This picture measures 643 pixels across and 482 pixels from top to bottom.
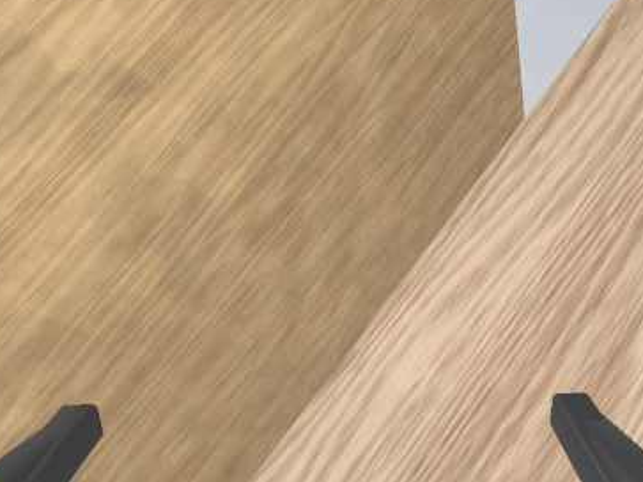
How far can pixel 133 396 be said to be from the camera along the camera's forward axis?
28.09 inches

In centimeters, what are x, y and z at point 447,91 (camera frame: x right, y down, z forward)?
(21.8, -25.9, 89.8)

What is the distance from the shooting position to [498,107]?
1062 millimetres

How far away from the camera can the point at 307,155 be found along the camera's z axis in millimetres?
728

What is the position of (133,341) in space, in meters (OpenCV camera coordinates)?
(-0.229, 0.123, 0.668)

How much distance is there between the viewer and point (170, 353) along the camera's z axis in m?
0.725

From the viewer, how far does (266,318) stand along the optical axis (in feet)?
2.754

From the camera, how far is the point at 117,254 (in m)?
0.593

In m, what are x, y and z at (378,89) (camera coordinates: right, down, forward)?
(0.084, -0.221, 0.768)

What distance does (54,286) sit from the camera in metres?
0.559

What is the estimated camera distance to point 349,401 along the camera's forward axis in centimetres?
33.1

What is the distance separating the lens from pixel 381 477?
30.3cm
